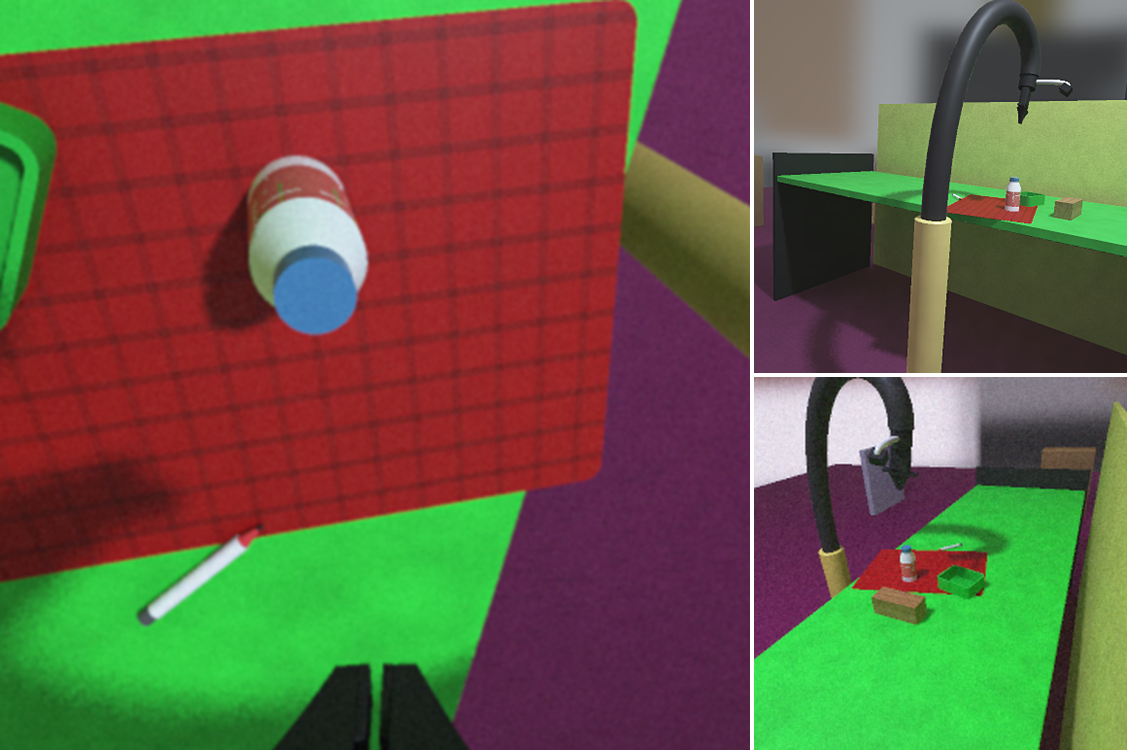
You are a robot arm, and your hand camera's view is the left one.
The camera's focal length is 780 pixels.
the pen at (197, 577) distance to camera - 18.6 inches
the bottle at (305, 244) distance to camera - 11.6 inches
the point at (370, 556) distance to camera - 19.6 inches
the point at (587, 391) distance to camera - 18.0 inches
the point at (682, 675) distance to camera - 64.5 inches
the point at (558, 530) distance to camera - 54.0 inches
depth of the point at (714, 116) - 41.1 inches
